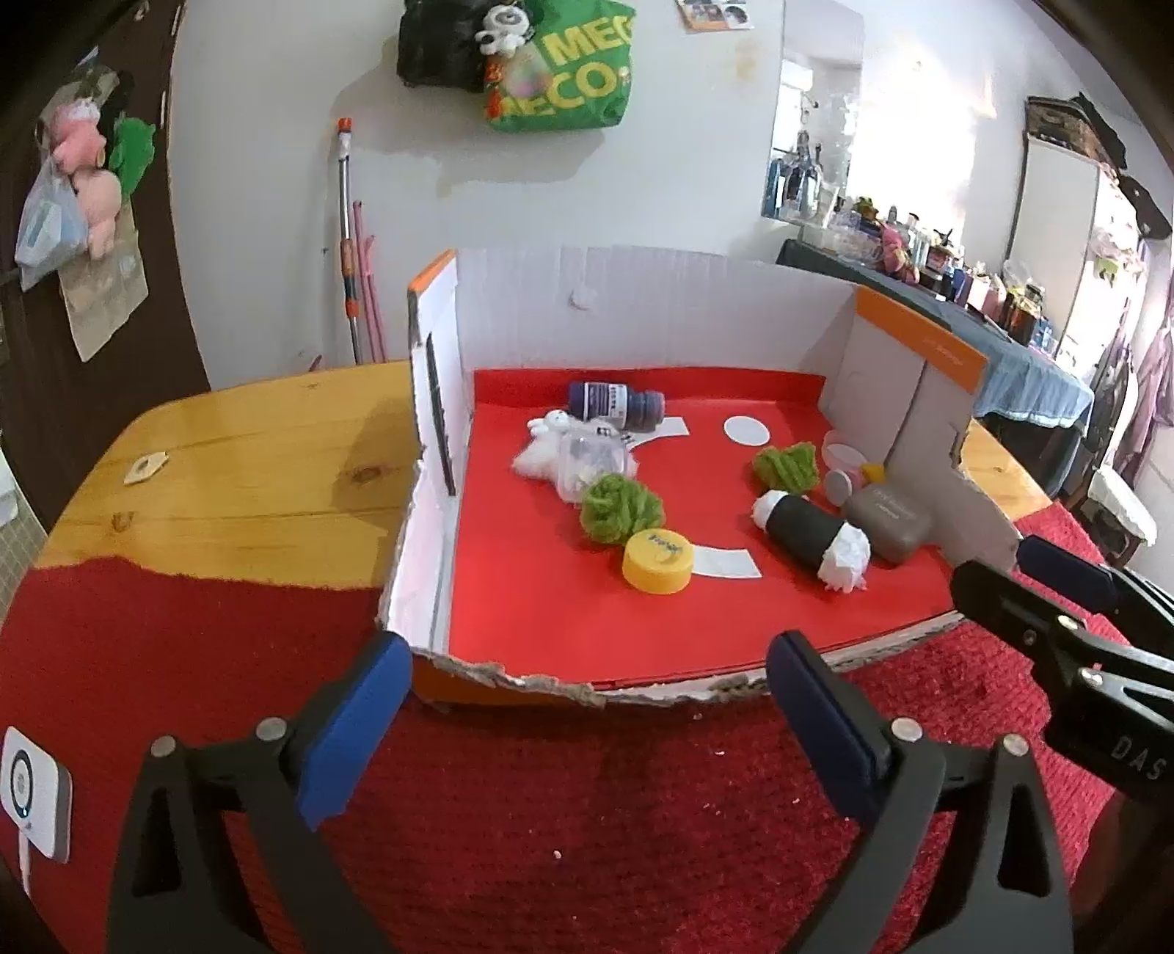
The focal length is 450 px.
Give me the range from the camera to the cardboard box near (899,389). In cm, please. ~23.1 cm
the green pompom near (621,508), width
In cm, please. ~3.4 cm
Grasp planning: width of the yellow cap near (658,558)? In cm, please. ~2.8 cm
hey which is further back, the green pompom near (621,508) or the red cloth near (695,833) The green pompom
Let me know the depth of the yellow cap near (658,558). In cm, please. ~17.8 cm
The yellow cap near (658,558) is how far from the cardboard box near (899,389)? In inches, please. ~8.0 in
